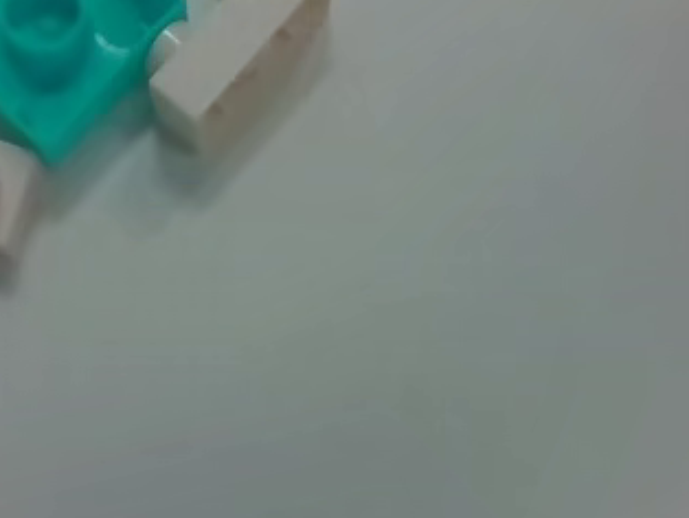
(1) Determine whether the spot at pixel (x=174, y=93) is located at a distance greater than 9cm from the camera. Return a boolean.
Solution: True
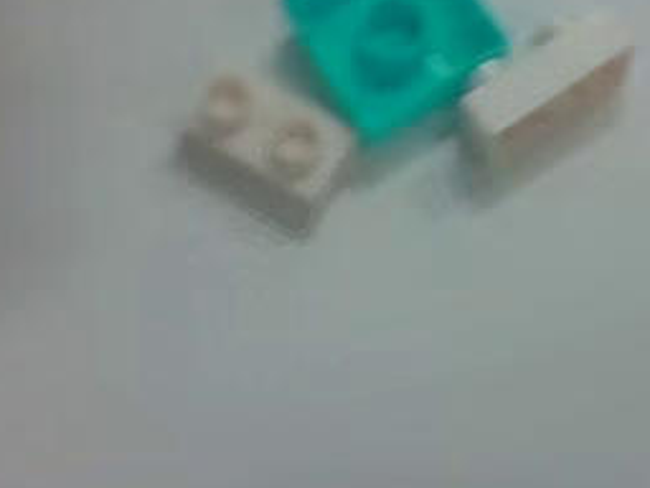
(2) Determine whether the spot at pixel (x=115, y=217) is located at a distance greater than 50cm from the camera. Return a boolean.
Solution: False
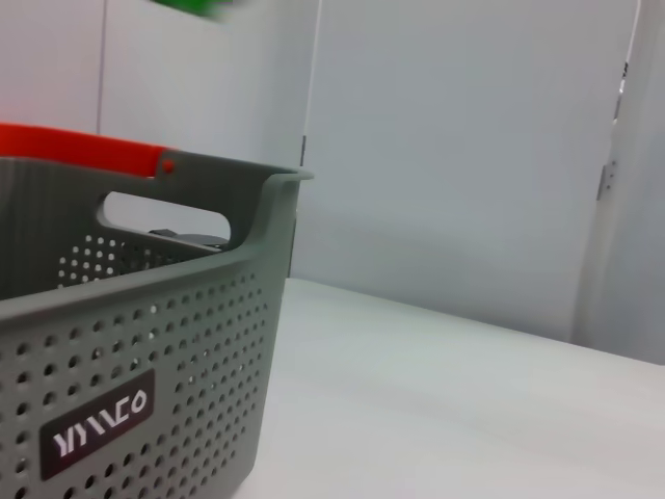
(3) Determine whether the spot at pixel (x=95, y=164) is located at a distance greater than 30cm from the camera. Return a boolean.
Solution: True
